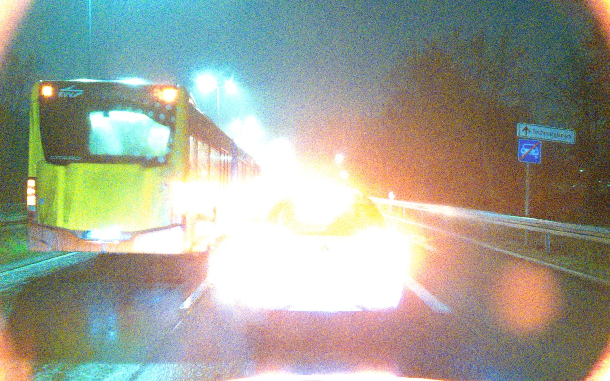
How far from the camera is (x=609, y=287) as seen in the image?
828 cm

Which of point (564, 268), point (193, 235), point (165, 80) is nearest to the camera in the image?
point (165, 80)

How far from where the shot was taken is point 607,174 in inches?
986

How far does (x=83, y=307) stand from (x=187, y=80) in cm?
374

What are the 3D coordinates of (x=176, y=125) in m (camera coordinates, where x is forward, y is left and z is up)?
(8.01, 2.09, 0.92)

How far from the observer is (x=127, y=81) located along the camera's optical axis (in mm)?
8139

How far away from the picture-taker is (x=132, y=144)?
8.04 metres

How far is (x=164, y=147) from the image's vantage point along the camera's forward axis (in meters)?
8.10

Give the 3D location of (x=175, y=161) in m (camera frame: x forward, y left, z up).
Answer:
(8.07, 2.11, 0.39)

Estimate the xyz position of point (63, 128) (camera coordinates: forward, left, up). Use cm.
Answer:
(797, 384, 88)

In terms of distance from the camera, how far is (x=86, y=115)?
7994 mm

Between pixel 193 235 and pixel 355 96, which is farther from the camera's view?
pixel 193 235

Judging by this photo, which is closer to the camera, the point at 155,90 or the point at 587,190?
the point at 155,90

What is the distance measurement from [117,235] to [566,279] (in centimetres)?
754

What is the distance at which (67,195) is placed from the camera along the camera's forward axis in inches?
313

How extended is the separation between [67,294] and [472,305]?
5679 mm

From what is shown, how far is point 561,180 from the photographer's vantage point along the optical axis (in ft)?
129

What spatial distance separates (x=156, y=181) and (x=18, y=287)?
97.6 inches

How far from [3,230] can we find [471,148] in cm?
2227

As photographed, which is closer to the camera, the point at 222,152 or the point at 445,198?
the point at 222,152

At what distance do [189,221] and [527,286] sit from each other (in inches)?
217

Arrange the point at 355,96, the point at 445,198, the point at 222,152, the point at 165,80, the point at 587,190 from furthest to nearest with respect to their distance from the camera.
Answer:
1. the point at 587,190
2. the point at 445,198
3. the point at 222,152
4. the point at 165,80
5. the point at 355,96

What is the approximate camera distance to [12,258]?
1020 centimetres
